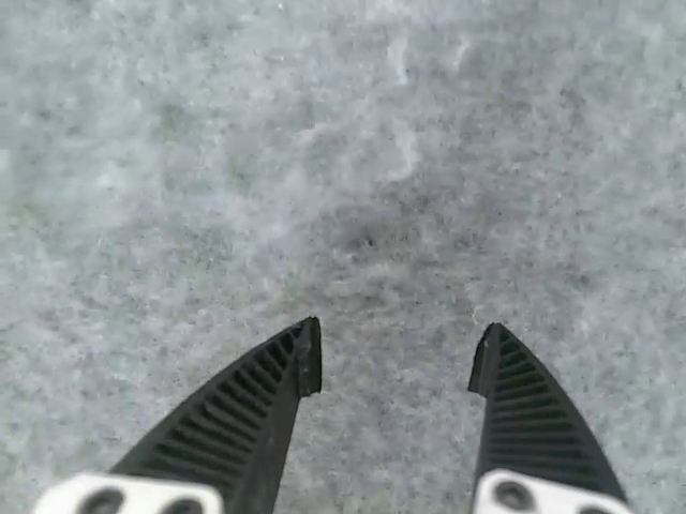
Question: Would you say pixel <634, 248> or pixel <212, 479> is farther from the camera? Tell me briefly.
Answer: Pixel <634, 248>, by depth.

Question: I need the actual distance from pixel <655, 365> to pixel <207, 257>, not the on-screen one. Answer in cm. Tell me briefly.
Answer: Around 14.1 cm.

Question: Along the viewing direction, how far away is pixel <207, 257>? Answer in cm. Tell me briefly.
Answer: About 14.3 cm from the camera.

